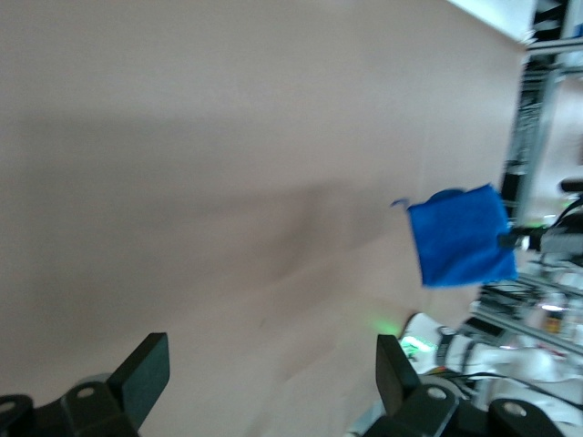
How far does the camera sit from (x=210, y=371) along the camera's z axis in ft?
2.043

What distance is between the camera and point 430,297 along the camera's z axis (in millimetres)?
1278

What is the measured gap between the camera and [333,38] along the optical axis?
652 mm

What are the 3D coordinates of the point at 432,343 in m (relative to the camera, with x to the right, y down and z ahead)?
(0.459, 0.404, 1.169)

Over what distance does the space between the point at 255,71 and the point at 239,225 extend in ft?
0.811

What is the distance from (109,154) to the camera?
1.412 feet

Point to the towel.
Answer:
(460, 235)

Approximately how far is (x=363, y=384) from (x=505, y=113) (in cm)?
118.3

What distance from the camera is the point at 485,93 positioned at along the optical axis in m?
1.219

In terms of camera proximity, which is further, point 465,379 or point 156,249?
point 465,379

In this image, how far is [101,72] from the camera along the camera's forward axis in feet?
1.328

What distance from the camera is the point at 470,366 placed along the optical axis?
1.074 m

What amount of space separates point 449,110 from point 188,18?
85.3 centimetres

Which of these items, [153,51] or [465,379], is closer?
[153,51]

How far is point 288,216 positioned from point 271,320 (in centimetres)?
21.3

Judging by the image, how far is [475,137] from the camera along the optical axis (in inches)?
49.25

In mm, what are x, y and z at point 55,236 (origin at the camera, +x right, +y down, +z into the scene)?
(-280, 16, 409)

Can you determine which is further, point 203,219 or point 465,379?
point 465,379
